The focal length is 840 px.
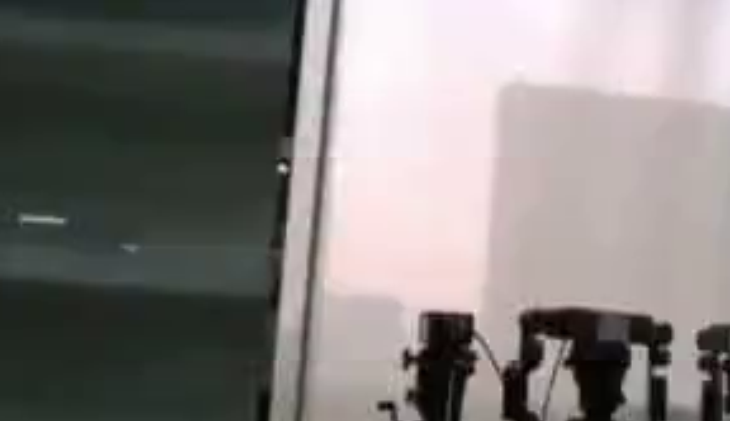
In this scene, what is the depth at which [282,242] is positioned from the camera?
107.6cm

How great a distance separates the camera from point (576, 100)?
1835 millimetres

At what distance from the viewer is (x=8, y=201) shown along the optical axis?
158.3cm

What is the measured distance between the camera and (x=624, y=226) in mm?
1789

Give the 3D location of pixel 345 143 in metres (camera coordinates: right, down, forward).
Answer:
(-0.036, -0.139, 1.797)

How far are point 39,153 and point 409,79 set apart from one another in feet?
2.457

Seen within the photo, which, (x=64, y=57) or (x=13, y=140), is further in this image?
(x=13, y=140)

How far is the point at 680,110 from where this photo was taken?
1.832m

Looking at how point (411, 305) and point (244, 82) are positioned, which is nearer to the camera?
point (244, 82)

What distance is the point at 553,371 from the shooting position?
135.0 centimetres

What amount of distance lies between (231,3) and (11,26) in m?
0.487

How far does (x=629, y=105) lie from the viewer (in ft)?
6.018

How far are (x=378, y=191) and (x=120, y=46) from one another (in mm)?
670

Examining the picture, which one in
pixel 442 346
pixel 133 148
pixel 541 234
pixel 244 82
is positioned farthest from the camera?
pixel 541 234

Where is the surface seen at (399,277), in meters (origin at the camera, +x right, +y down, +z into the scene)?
(0.074, 0.140, 1.744)

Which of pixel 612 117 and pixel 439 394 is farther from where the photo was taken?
pixel 612 117

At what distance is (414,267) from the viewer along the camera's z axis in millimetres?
1750

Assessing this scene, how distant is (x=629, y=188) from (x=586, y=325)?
591mm

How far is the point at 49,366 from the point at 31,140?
41.4 cm

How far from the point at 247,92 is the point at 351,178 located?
15.61 inches

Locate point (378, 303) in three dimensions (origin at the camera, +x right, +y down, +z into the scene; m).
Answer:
(0.031, 0.189, 1.706)

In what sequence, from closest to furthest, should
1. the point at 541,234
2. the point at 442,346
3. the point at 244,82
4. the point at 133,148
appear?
the point at 442,346 < the point at 244,82 < the point at 133,148 < the point at 541,234

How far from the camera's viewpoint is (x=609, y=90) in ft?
6.035
